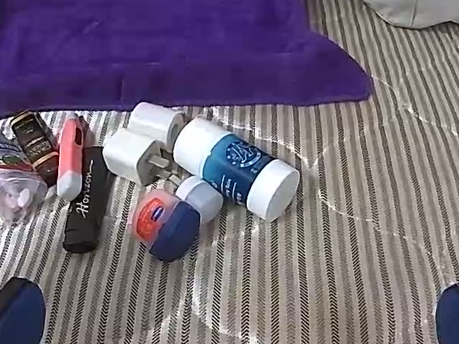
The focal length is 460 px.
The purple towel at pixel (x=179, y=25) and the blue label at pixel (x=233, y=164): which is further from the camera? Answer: The purple towel
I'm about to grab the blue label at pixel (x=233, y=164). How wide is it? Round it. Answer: 3cm
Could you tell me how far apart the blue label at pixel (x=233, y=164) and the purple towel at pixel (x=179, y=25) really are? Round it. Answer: 20cm
